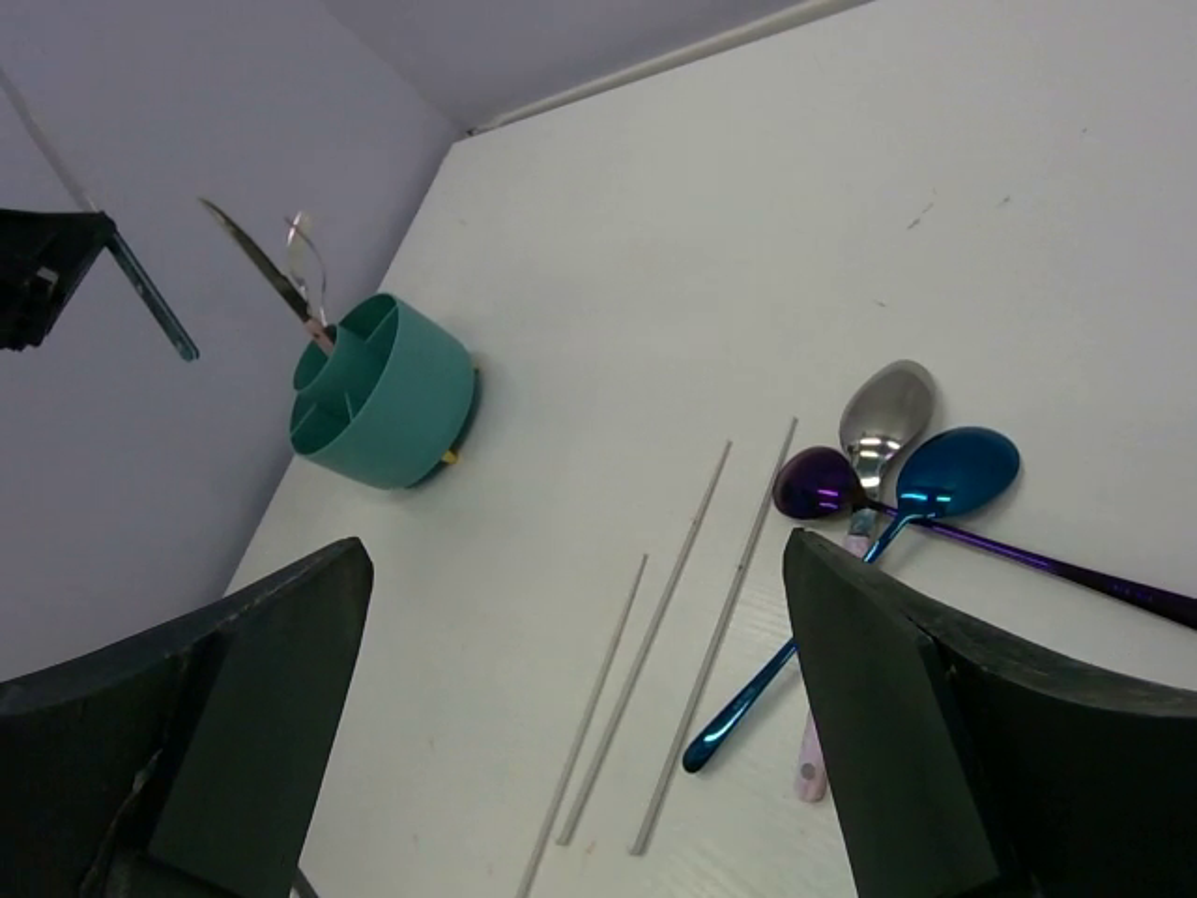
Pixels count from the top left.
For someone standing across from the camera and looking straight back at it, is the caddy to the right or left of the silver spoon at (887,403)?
Right
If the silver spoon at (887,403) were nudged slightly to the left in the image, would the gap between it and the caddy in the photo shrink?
Yes
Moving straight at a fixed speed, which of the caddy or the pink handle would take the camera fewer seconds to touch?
The pink handle
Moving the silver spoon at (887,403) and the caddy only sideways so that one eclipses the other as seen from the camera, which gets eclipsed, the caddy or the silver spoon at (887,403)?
The caddy
